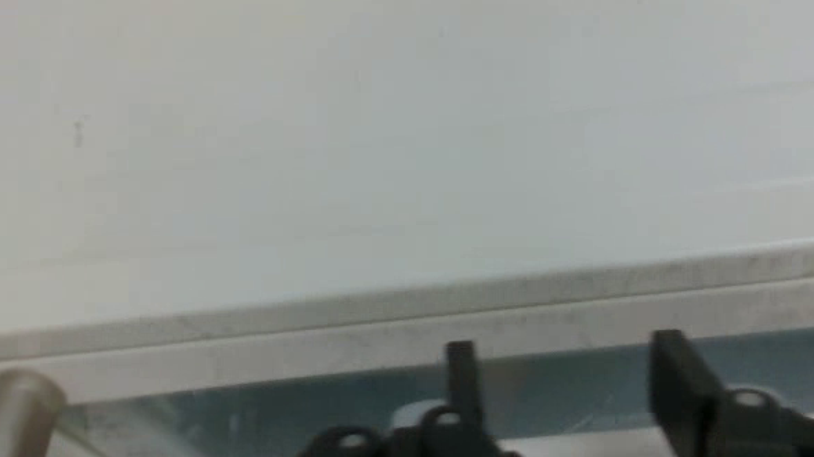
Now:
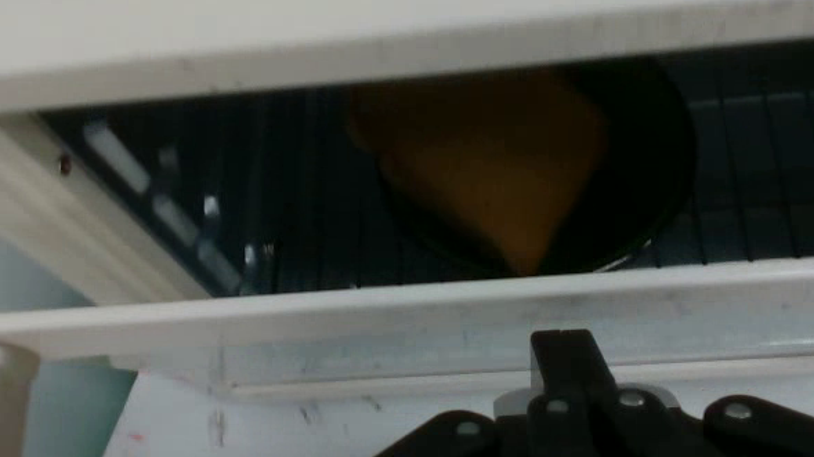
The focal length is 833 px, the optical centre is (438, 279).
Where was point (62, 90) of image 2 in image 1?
[76, 341]
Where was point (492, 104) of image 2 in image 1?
hidden
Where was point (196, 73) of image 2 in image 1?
[191, 326]
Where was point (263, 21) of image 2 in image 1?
[248, 285]
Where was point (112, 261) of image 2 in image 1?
[110, 453]
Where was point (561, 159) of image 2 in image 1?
hidden
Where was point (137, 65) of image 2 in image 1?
[141, 322]
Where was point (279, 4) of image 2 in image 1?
[262, 270]
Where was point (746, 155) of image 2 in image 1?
hidden
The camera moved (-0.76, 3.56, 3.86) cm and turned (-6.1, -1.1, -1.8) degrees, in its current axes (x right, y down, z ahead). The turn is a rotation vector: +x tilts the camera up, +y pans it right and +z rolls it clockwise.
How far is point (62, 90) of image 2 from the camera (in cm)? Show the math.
In image 1: (76, 341)
Lens distortion: small
Without the rotation = (76, 341) rotated by (6.1, 1.1, 1.8) degrees = (95, 241)
Disparity in y = 241 - 90 = 151 px
Pixels from centre = 241 - 279 = -38 px
Depth = (focal length · move down - pixels from centre · move ahead) / disparity = (833 · 3.56 - (-38) · 3.86) / 151 = (2965.48 - (-146.68)) / 151 = 3112.16 / 151 = 20.6 cm
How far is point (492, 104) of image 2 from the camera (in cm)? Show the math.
In image 1: hidden, so can't triangulate
Depth ≈ 43.2 cm
